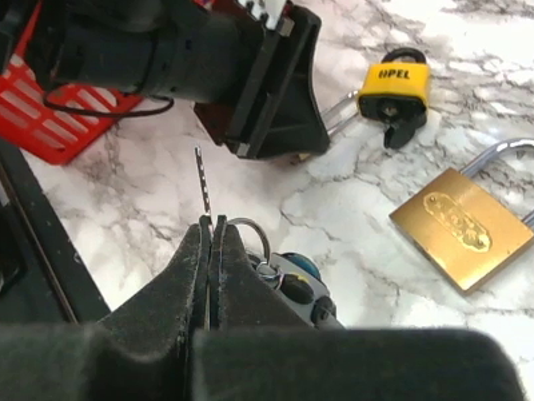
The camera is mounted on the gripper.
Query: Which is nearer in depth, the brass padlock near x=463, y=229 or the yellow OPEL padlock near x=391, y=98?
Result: Between the yellow OPEL padlock near x=391, y=98 and the brass padlock near x=463, y=229, the nearer to the camera turns out to be the brass padlock.
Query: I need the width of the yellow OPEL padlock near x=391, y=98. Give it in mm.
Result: The real width of the yellow OPEL padlock near x=391, y=98 is roughly 50mm.
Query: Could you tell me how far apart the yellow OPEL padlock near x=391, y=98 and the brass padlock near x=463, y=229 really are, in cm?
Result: distance from the yellow OPEL padlock near x=391, y=98 to the brass padlock near x=463, y=229 is roughly 10.7cm
